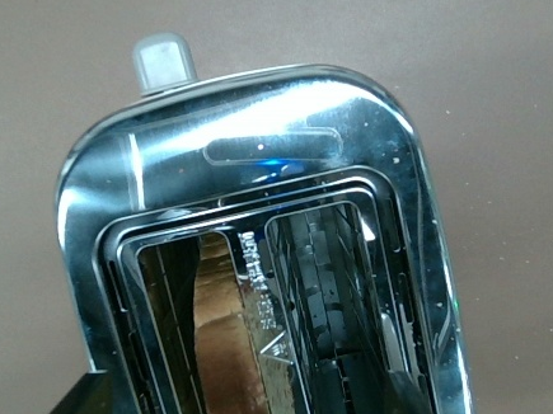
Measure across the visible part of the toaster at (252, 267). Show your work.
Actual span ≈ 15.0 cm
Opposite edges: (74, 302), (443, 231)
Span in pixels = sqrt((443 - 74)^2 + (302 - 231)^2) = 376 px
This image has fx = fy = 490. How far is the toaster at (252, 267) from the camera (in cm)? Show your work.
Distance from the camera = focal length * actual span / span in pixels = 490 * 15.0 / 376 = 19.5 cm
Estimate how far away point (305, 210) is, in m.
0.190
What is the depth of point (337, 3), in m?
0.353
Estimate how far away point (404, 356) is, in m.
0.200
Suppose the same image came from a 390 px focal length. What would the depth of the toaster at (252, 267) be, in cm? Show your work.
Distance from the camera = focal length * actual span / span in pixels = 390 * 15.0 / 376 = 15.6 cm
